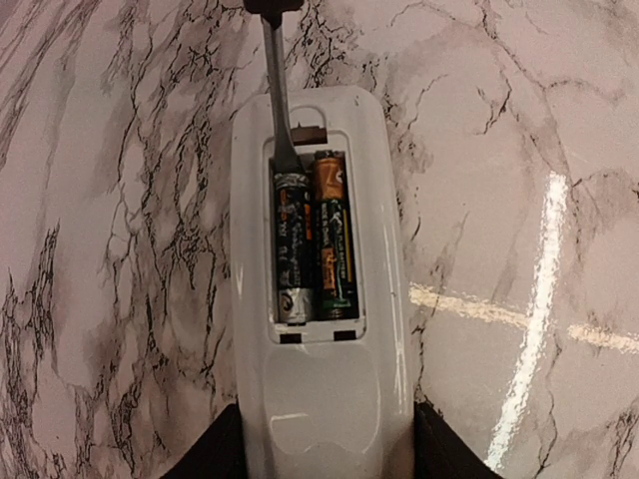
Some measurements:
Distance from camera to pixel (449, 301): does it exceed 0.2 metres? No.
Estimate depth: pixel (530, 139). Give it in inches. 4.0 inches.
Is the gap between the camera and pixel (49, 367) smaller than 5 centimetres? No.
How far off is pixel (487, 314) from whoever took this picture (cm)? 9.7 centimetres.
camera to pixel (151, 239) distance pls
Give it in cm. 12.0 centimetres.
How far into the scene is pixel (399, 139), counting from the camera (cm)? 11.0 centimetres.
